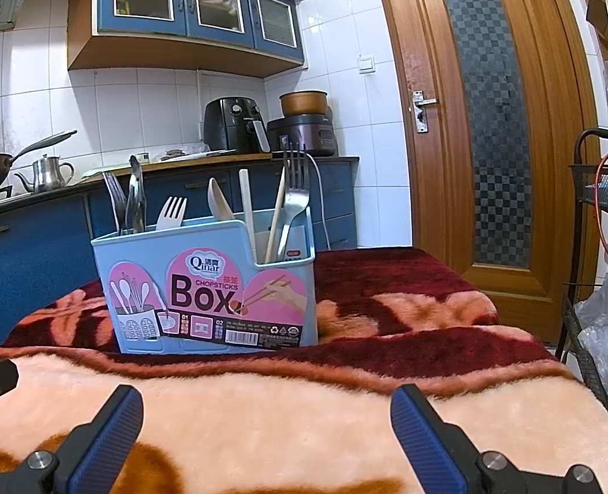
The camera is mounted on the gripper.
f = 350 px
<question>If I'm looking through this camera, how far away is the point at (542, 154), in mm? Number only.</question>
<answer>1120</answer>
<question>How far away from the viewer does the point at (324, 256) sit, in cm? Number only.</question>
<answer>55.6</answer>
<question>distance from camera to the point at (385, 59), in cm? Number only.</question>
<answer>143.9</answer>
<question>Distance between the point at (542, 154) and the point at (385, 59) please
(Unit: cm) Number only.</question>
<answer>79.4</answer>
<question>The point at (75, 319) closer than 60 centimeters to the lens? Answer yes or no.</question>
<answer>yes</answer>
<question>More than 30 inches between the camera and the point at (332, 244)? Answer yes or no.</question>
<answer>yes</answer>
